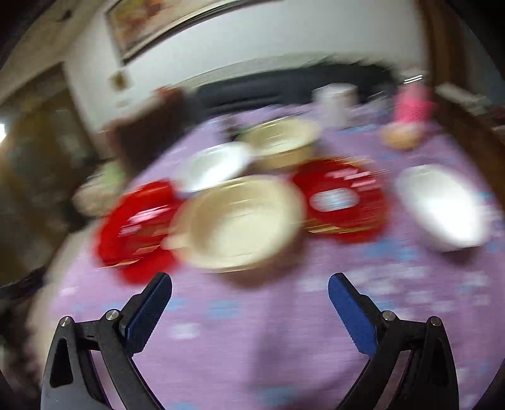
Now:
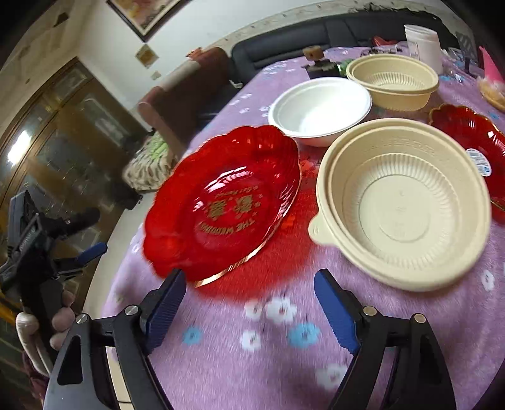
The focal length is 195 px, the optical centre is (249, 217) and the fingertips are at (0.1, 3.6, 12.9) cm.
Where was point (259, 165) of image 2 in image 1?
[173, 205]
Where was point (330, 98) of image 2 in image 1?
[222, 161]
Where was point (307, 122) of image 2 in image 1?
[205, 178]
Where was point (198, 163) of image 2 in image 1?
[135, 200]
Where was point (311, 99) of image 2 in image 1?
[211, 161]
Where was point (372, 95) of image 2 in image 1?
[257, 156]
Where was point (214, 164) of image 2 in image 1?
[146, 202]
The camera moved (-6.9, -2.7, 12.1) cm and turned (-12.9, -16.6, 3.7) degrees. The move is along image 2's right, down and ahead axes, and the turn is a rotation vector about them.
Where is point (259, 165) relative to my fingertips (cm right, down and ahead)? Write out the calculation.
Same point in image 1: (173, 205)
Lens distortion: too large to triangulate
Depth ~ 22.1 cm
Right of the camera ~ 1.2 cm
Down from the camera ~ -6.1 cm
Offset = (right, down, depth) - fingertips = (1.2, -6.1, 22.1) - (0.1, 3.6, 12.9) = (1.1, -9.7, 9.2) cm
Between the fingers? no
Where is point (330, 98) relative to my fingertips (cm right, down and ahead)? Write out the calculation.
Same point in image 1: (222, 161)
Lens distortion: too large to triangulate
Depth ~ 20.8 cm
Right of the camera ~ 10.9 cm
Down from the camera ~ -16.0 cm
Offset = (right, down, depth) - fingertips = (10.9, -16.0, 20.8) - (0.1, 3.6, 12.9) = (10.8, -19.6, 7.9) cm
Between the fingers? no
